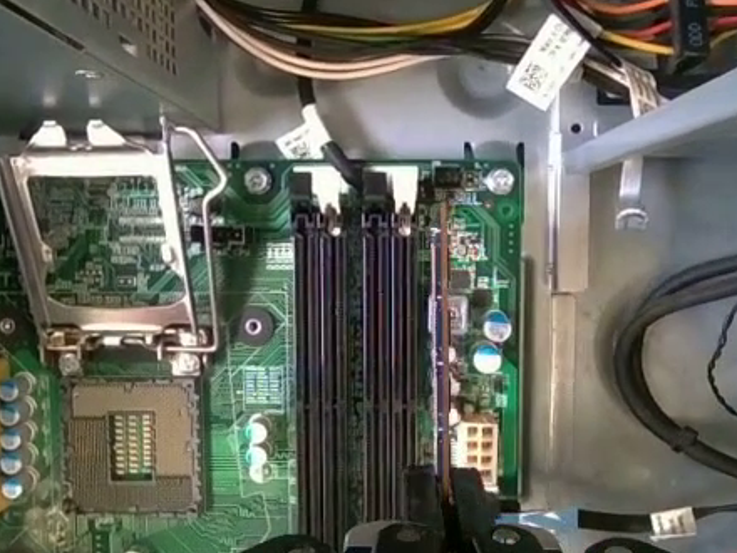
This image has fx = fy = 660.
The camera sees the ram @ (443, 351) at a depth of 8 inches.
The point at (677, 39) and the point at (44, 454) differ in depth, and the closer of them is the point at (677, 39).
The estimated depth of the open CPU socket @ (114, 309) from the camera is 8 inches.
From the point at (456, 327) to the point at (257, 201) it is 3 inches.
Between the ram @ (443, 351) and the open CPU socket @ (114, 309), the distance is 4 inches.
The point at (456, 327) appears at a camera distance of 8 inches.
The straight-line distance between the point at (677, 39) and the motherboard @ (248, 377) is 6 inches.
